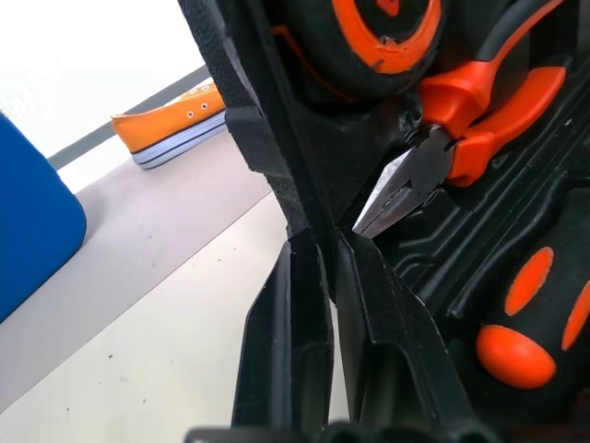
Does the gap between the lens and pixel (558,125) exceed 0.09 m? Answer: Yep
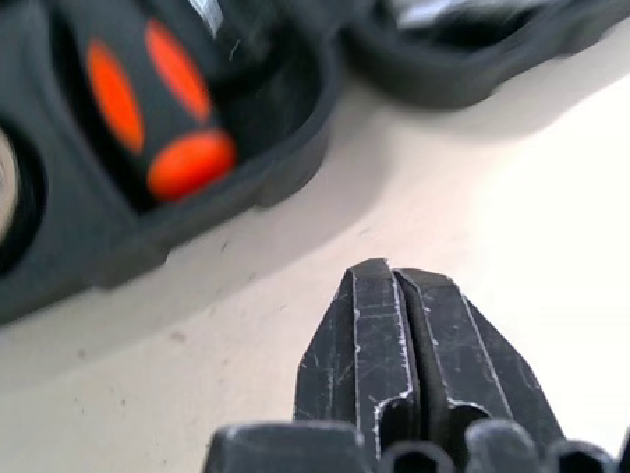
Does the gap between the lens and pixel (565,32) exceed 0.1 m? Answer: Yep
